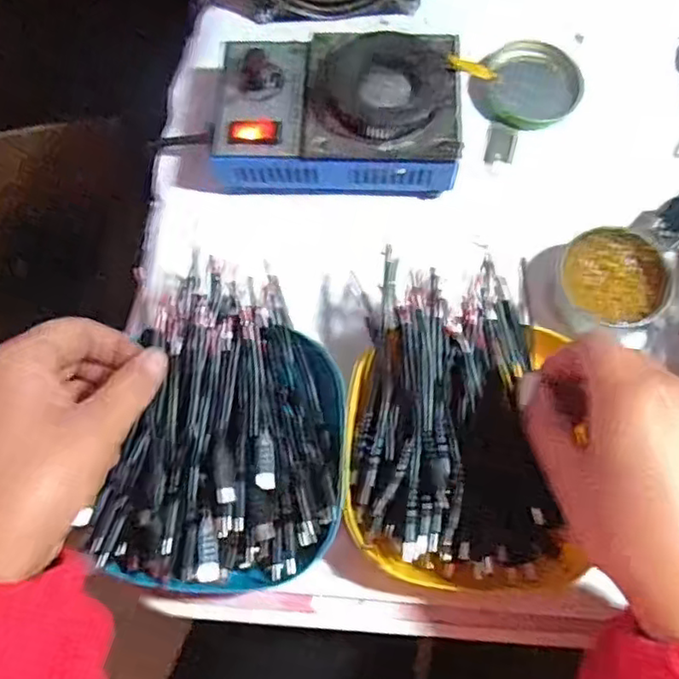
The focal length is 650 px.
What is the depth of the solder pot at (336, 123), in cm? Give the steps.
Opposite edges: (215, 113), (461, 117)
True span ≈ 15.6 cm
Span in the image = √((461 - 215)² + (117 - 113)²) = 246 px
Depth = focal length × true span / span in the image = 650 × 15.6 / 246 = 41.2 cm
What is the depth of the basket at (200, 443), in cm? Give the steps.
Opposite edges: (205, 334), (203, 595)
True span ≈ 14.1 cm
Span in the image = √((205 - 203)² + (595 - 334)²) = 261 px
Depth = focal length × true span / span in the image = 650 × 14.1 / 261 = 35.1 cm
